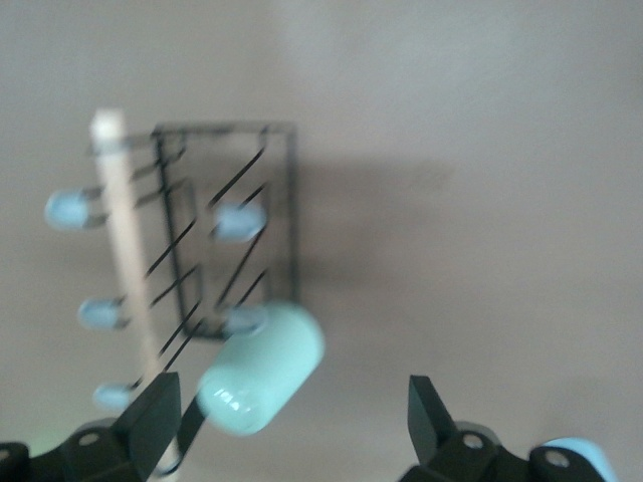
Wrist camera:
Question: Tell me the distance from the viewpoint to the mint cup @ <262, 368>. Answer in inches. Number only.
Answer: 10.8

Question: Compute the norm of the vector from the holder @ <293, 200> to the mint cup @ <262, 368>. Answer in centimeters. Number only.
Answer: 16.4

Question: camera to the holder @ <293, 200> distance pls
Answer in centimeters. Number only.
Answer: 37.4

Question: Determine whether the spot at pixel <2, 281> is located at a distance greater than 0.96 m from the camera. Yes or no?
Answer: no

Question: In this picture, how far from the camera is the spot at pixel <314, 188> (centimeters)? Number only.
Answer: 36.8

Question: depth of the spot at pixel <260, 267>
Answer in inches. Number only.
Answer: 15.8

